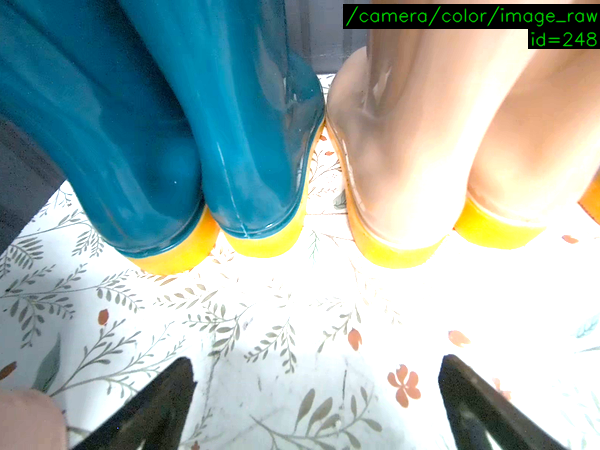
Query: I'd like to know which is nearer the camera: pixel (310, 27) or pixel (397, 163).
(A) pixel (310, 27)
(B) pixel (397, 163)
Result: B
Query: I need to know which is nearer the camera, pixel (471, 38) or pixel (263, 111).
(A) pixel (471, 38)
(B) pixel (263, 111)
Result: A
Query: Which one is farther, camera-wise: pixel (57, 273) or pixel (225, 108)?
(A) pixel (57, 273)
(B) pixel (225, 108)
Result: A
